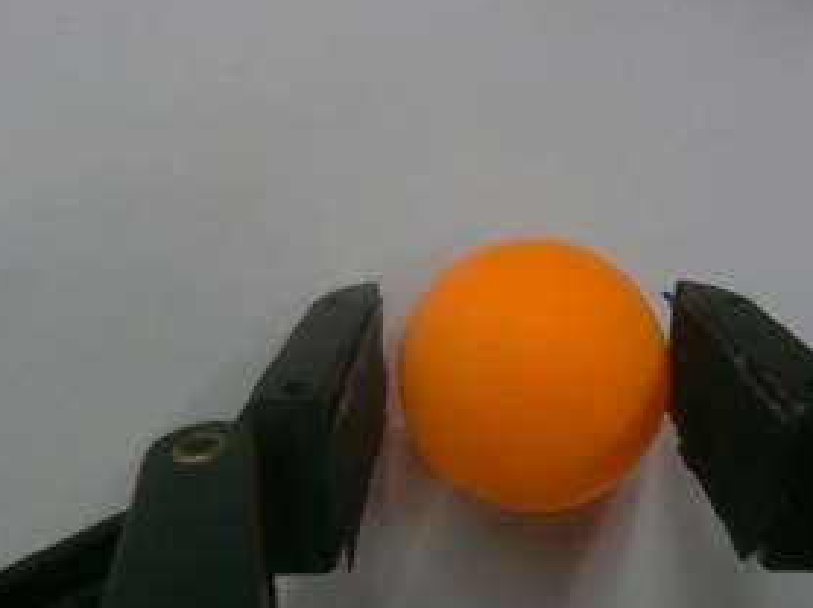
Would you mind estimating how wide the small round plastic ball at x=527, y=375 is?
0.036 metres
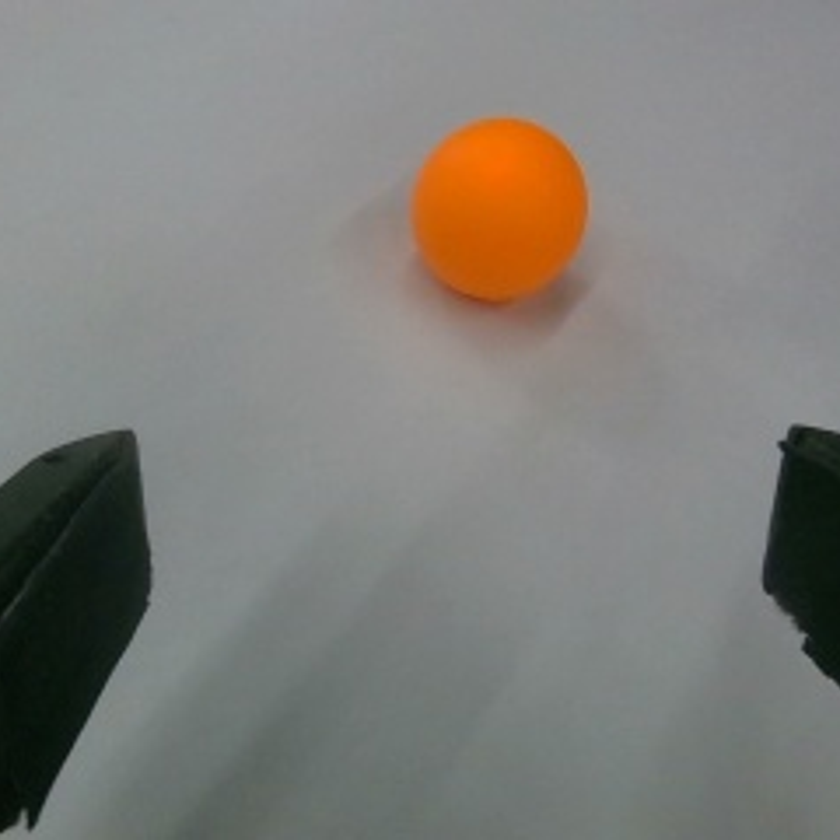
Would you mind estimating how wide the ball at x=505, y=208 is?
0.038 metres
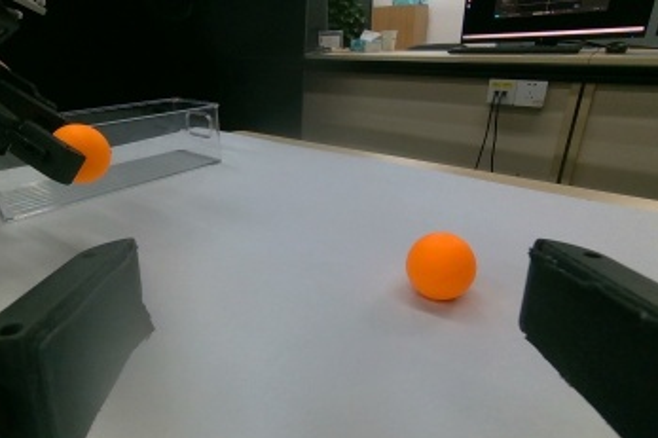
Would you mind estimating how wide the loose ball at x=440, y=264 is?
0.038 metres
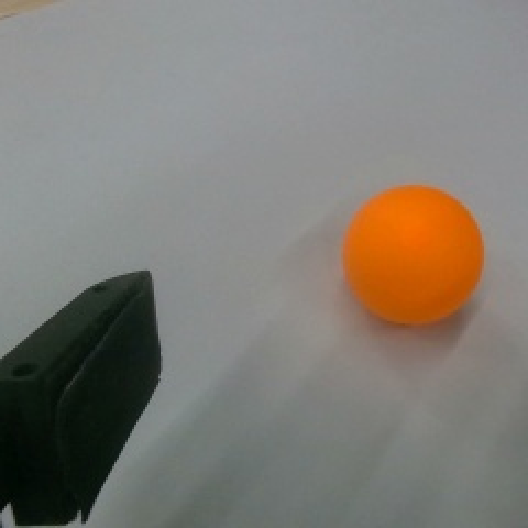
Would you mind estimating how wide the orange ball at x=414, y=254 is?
0.037 metres
